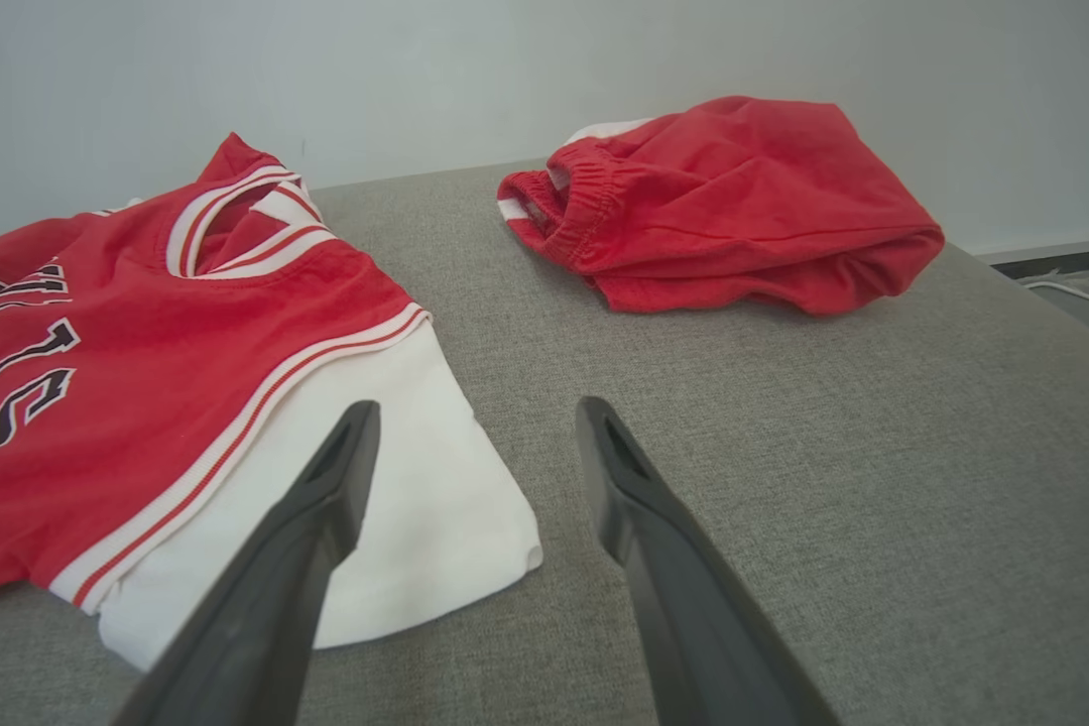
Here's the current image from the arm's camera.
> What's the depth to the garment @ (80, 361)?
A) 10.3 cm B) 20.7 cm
B)
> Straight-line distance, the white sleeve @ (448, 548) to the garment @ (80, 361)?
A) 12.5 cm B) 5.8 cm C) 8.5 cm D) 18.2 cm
D)
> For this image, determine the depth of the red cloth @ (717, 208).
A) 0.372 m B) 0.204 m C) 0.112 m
B)
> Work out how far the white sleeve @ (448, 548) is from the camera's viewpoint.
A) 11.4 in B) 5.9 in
B)
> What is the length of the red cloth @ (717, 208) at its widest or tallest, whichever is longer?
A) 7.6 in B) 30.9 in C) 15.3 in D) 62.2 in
A)
